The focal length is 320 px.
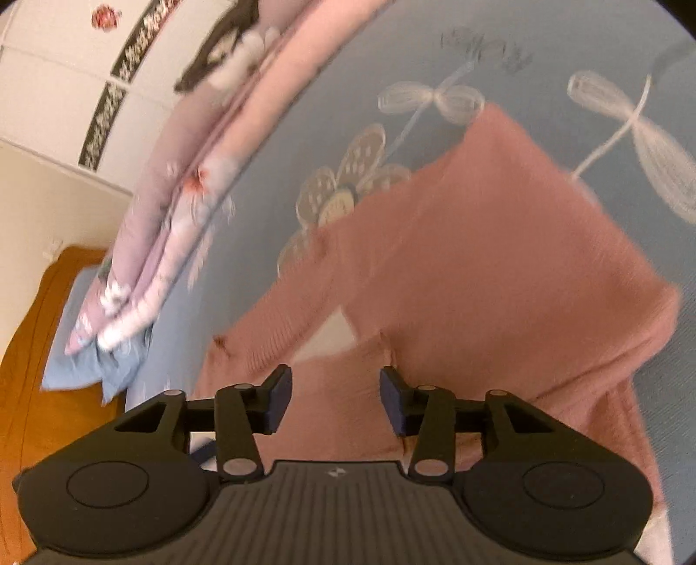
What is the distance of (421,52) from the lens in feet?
0.864

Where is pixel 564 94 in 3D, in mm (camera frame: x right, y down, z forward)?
(146, -129, 134)

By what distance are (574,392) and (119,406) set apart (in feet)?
4.644

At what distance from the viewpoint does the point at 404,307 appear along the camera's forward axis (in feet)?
0.589

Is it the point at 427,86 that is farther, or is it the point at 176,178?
the point at 176,178

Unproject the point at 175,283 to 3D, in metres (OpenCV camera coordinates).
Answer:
(-0.433, -0.041, 0.814)

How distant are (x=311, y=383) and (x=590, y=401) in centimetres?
17.3

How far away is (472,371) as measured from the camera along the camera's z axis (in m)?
0.135

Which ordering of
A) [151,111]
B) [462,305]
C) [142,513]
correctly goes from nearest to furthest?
[142,513] → [462,305] → [151,111]

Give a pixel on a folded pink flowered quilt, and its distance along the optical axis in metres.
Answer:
[187,192], 0.630 metres

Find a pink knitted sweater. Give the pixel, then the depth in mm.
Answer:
(492, 269), 141 mm

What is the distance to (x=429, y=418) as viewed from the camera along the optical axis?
7.7cm

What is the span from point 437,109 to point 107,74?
2.289 meters

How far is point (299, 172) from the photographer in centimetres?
38.6

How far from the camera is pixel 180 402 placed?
8.1cm

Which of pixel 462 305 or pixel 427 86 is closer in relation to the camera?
pixel 462 305

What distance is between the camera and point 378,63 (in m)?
0.327

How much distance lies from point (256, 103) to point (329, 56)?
16.2cm

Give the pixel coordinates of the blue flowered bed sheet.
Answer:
(566, 48)

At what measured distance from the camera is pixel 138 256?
2.388 feet
